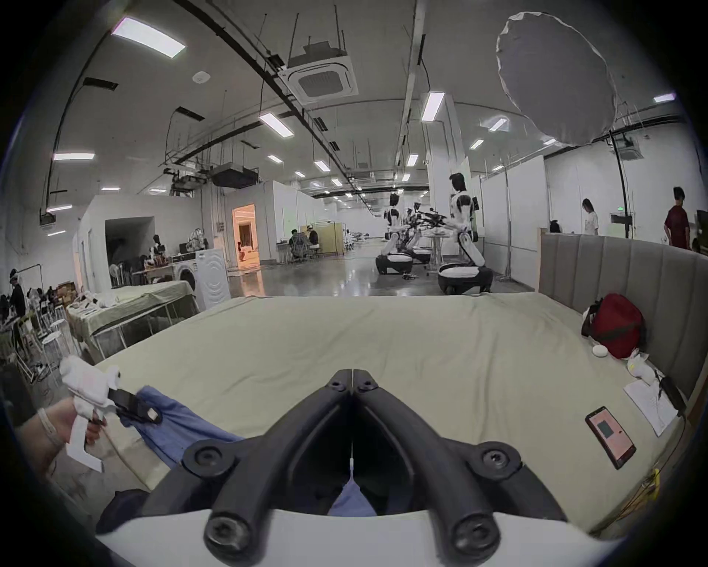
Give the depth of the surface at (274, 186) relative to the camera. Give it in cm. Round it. 665 cm.
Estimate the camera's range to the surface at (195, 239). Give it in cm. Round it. Approximately 226 cm.
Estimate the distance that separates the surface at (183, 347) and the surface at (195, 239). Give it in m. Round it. That's roughly 2.36 m.
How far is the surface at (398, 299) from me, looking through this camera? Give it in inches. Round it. The camera is 43 in from the surface at (398, 299).
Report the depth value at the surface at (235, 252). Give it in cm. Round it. That's 732 cm.
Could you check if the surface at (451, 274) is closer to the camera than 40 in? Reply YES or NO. NO
